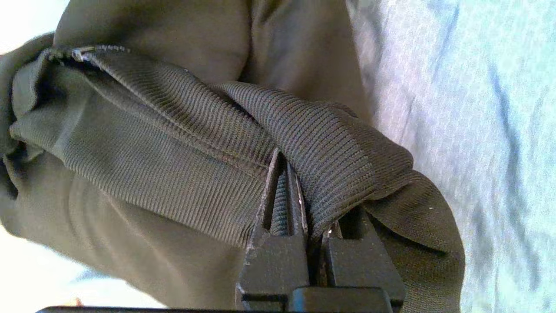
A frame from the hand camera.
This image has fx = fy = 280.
- Compared to pixel (534,39), how much farther from the lens is pixel (386,43)?
- 4.7 centimeters
- How far away from the viewer does pixel (498,143) sit?
- 18.3 centimeters
- i need the depth for pixel (392,18)
- 21.6 centimeters
- What is the distance between the camera and pixel (498,96)?
- 18.2 centimeters
- Check: pixel (464,93) nearer than 9 centimeters to camera?
- No
- What's the depth to pixel (471,198)?
- 19.1 centimeters
